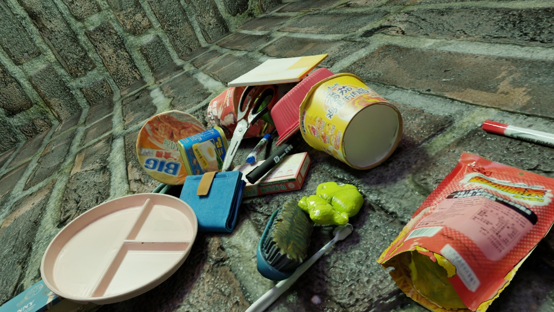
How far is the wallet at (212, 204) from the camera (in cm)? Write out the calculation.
Edge pixels: (179, 197), (241, 197)
Physical size across the view: about 10.7 cm
Apparent size = 241 - 179 = 62 px
Focal length: about 400 px
Distance from the camera = focal length * physical size / apparent size = 400 * 10.7 / 62 = 69.0 cm
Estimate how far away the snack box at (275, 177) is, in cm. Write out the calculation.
Edge pixels: (233, 170), (309, 155)
Physical size across the view: about 13.6 cm
Apparent size = sqrt((309 - 233)^2 + (170 - 155)^2) = 77 px
Distance from the camera = focal length * physical size / apparent size = 400 * 13.6 / 77 = 70.6 cm
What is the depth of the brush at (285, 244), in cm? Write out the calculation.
Edge pixels: (297, 201), (260, 274)
Physical size across the view: about 10.3 cm
Apparent size = sqrt((297 - 260)^2 + (274 - 201)^2) = 82 px
Distance from the camera = focal length * physical size / apparent size = 400 * 10.3 / 82 = 50.2 cm
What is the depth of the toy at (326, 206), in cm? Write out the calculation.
Edge pixels: (298, 203), (363, 203)
Physical size across the view: about 8.8 cm
Apparent size = 363 - 298 = 65 px
Distance from the camera = focal length * physical size / apparent size = 400 * 8.8 / 65 = 54.2 cm
